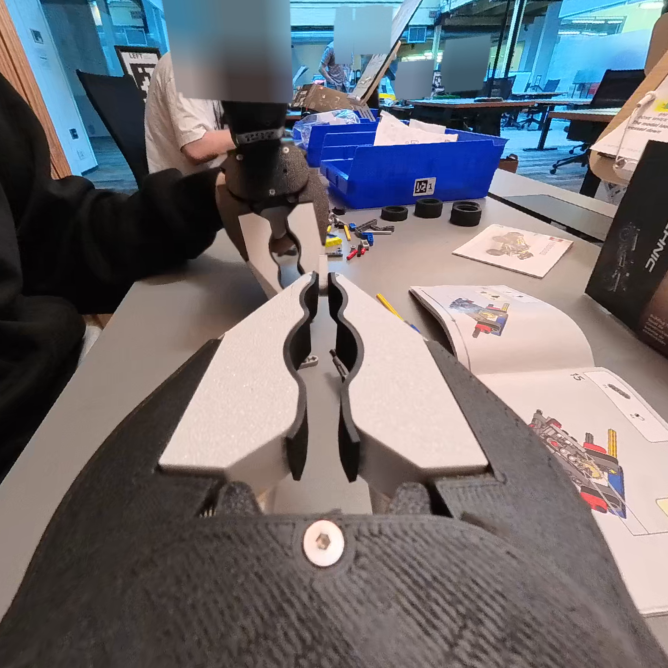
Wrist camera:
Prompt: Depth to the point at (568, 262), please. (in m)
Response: 0.408 metres

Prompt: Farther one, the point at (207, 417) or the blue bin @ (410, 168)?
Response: The blue bin @ (410, 168)

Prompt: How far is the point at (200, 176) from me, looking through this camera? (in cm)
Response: 33.2 centimetres

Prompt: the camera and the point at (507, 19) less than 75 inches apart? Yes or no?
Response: No

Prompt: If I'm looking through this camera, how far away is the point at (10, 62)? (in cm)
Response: 61.7 centimetres

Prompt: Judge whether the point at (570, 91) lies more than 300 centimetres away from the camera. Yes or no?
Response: Yes

